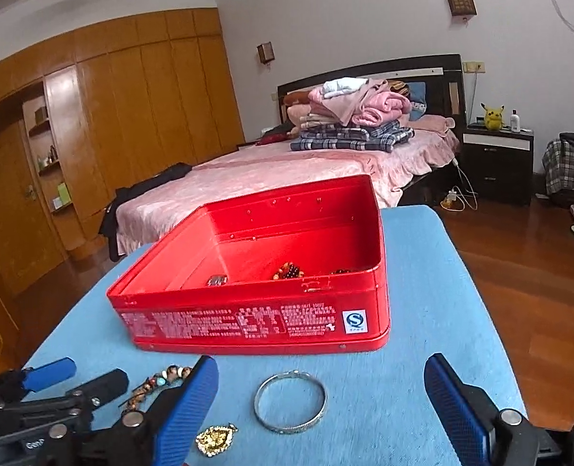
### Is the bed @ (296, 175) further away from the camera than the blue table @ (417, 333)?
Yes

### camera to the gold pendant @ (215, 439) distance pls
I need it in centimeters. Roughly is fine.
15 cm

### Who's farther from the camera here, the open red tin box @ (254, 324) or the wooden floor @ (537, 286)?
The wooden floor

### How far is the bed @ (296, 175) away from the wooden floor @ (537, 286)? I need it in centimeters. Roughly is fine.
102 cm

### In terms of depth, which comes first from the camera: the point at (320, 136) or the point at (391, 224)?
The point at (391, 224)

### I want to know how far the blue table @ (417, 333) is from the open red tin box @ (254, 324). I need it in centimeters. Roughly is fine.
12 cm

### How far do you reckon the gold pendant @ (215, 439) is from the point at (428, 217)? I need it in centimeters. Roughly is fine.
38 cm

